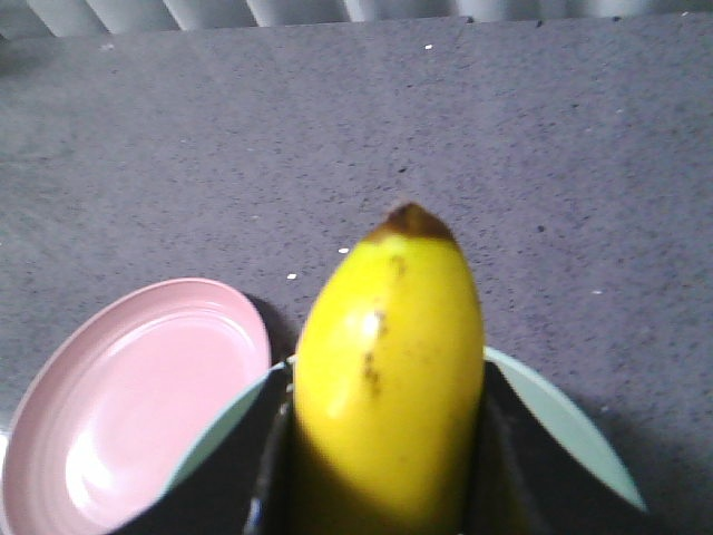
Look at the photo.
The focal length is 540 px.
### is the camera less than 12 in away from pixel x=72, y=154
no

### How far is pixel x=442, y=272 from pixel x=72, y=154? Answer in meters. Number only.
0.667

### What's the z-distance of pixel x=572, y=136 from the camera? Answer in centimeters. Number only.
40.4

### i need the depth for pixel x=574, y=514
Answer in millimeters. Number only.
65

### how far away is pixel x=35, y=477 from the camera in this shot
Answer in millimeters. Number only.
367

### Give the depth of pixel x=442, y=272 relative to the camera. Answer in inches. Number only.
3.7

